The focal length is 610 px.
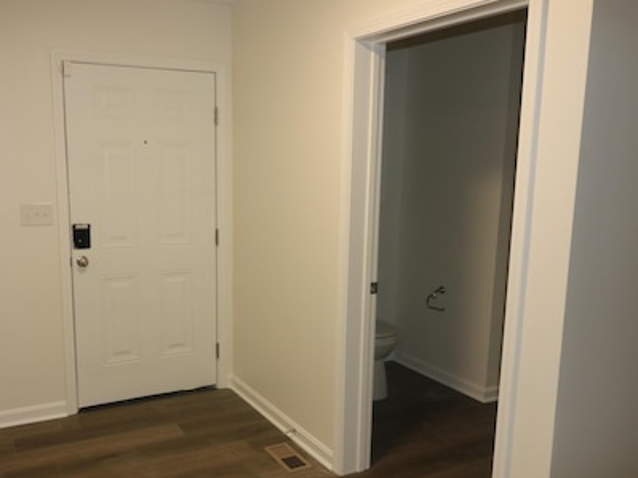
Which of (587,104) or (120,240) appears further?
(120,240)

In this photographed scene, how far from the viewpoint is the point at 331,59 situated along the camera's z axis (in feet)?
9.03

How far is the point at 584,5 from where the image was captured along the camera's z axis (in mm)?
1697

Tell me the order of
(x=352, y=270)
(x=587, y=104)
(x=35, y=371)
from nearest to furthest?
(x=587, y=104) < (x=352, y=270) < (x=35, y=371)

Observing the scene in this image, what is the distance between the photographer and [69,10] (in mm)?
3166

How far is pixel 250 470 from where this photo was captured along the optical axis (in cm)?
282

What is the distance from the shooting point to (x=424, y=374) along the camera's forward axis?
428 cm

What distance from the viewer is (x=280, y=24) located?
10.3ft

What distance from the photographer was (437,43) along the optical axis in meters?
4.15

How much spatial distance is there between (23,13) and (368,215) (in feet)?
6.68

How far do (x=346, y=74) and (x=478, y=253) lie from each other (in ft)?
5.65

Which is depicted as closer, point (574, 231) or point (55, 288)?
point (574, 231)

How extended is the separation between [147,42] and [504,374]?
2.61m

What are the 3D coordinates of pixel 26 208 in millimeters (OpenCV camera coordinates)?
(-1558, -163, 3122)

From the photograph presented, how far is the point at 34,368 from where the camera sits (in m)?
3.23

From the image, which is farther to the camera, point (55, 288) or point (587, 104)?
point (55, 288)

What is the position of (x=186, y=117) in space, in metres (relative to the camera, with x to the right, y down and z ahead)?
(-0.78, -0.71, 3.55)

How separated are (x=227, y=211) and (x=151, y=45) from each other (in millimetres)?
1048

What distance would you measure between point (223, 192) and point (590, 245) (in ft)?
7.80

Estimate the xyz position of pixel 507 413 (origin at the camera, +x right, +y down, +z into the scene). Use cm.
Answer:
(60, 56, 196)

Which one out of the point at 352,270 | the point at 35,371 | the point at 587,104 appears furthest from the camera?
the point at 35,371

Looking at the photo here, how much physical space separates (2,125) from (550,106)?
8.52 ft

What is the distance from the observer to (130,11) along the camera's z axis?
333 cm
